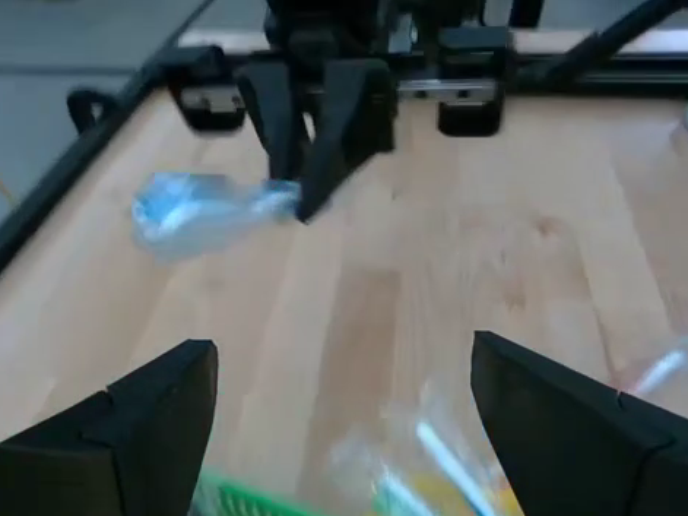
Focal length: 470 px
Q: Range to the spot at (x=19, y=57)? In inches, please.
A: About 109.0 inches.
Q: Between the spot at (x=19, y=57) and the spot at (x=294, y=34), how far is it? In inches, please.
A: About 134.7 inches.
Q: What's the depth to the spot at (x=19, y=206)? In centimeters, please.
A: About 42.9 centimeters.
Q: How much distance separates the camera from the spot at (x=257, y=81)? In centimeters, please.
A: About 22.9 centimeters.
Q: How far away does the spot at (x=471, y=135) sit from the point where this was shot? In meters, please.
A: About 0.265 meters.
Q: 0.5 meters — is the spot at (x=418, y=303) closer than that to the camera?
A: Yes.
